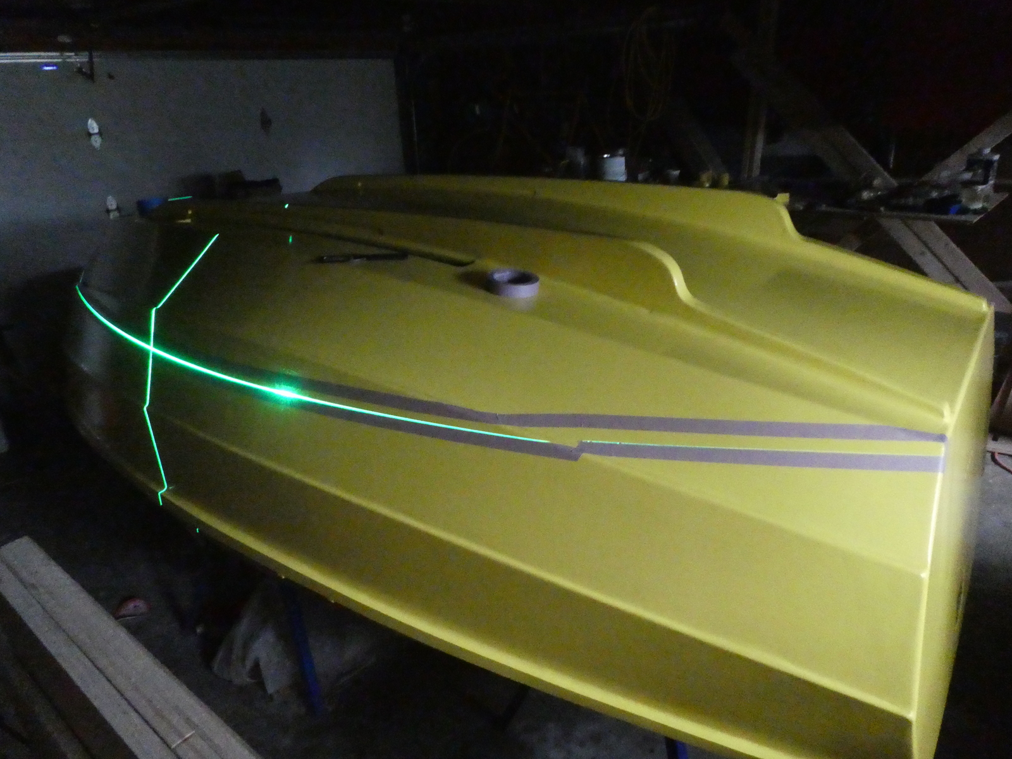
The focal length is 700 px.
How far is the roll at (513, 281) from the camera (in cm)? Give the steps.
Opposite edges: (486, 280), (538, 284)
Real size ~ 9.9 cm
Apparent size = sqrt((538 - 486)**2 + (284 - 280)**2) = 52 px
Distance from the camera = focal length * real size / apparent size = 700 * 9.9 / 52 = 133.3 cm
